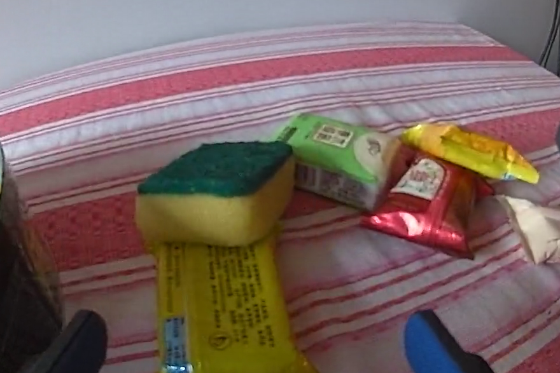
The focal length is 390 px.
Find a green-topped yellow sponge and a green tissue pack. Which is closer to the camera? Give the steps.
Green-topped yellow sponge: at (214, 190), depth ~ 14.2 cm
Green tissue pack: at (341, 159), depth ~ 19.3 cm
Comparison: 14.2 < 19.3
Closer: green-topped yellow sponge
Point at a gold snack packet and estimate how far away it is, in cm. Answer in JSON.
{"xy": [468, 150], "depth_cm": 17.0}
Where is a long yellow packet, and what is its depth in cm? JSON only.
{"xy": [226, 319], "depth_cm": 13.3}
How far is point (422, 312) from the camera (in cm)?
10.1
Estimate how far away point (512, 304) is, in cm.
15.1
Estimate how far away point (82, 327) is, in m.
0.095
